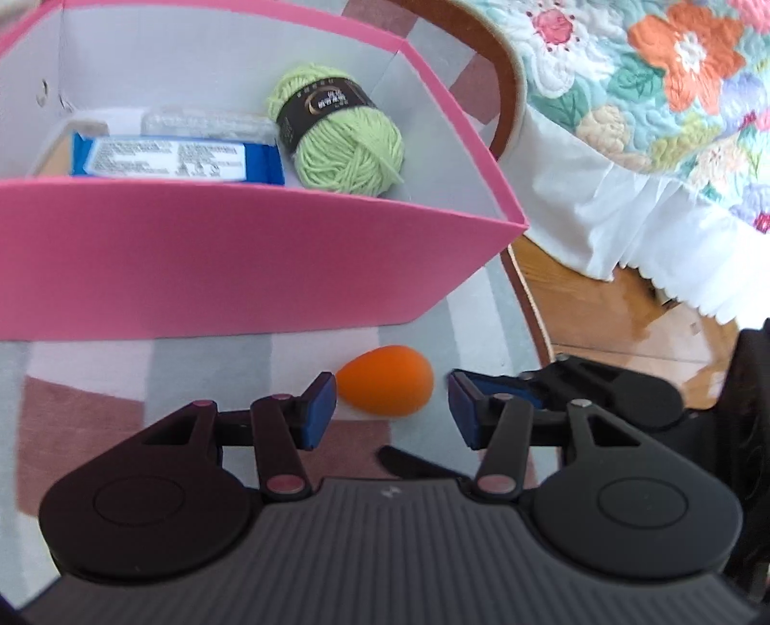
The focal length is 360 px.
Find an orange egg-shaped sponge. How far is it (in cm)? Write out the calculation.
Pixel: (385, 377)
Edge pixels: (385, 346), (385, 417)
Size in the image = 417 - 346 = 71 px
Real size ≈ 3.8 cm
Depth = focal length * real size / size in the image = 360 * 3.8 / 71 = 19.3 cm
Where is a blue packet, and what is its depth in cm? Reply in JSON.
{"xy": [178, 161], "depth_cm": 15.5}
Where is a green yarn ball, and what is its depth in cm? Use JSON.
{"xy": [337, 139], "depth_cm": 20.4}
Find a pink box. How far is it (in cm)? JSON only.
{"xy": [240, 269], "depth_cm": 12.5}
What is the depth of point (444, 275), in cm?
18.5
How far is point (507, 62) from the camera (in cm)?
26.7
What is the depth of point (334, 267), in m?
0.144
